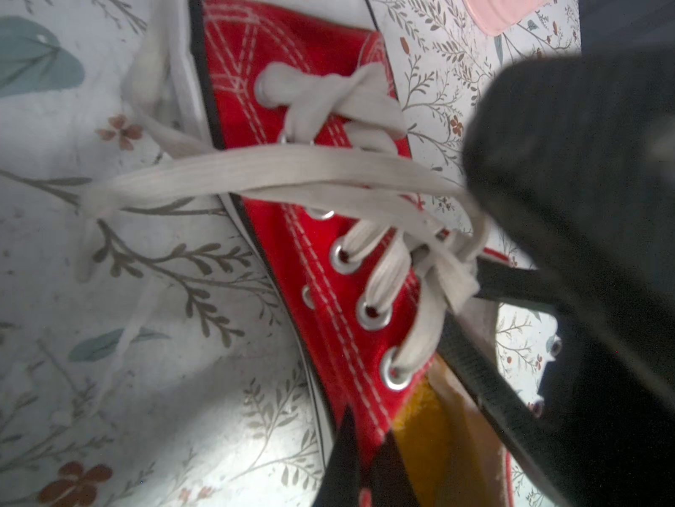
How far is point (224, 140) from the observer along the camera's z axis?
0.289 ft

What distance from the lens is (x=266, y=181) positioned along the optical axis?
77mm

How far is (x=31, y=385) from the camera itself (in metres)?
0.086

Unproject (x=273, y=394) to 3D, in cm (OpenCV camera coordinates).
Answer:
(-2.6, 5.6, 12.2)

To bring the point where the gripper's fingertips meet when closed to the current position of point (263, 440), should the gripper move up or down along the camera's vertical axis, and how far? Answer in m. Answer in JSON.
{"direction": "down", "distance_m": 0.021}

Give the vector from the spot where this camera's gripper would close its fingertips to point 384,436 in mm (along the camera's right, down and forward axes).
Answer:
(4, -6, -21)

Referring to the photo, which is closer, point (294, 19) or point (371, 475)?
point (371, 475)

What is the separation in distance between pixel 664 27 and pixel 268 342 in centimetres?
62.7

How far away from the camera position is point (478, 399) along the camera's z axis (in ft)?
0.284

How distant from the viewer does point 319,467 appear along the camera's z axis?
133 mm

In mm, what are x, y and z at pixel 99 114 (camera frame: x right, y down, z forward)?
(-74, -41, 96)

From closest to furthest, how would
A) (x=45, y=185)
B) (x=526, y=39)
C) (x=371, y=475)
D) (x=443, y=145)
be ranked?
1. (x=371, y=475)
2. (x=45, y=185)
3. (x=443, y=145)
4. (x=526, y=39)

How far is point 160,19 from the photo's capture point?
0.105 m

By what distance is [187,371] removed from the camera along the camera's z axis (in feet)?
0.349

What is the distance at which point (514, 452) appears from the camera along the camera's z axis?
84mm

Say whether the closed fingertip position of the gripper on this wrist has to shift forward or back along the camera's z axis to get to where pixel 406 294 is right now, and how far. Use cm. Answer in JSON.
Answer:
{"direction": "back", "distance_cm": 1.7}

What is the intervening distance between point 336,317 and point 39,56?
0.111m

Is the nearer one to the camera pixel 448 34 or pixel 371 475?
pixel 371 475

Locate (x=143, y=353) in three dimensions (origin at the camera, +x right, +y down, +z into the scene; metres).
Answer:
(-0.064, 0.031, 0.100)

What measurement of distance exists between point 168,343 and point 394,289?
0.081 meters

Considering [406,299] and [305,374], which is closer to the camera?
[406,299]

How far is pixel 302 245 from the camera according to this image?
0.262 feet

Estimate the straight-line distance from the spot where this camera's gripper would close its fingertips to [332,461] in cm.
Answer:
2.8

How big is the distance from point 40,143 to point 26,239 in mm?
26

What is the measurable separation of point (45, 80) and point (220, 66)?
0.050 meters

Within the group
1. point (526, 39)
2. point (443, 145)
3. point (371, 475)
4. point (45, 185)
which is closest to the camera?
point (371, 475)

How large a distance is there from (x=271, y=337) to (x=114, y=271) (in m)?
0.058
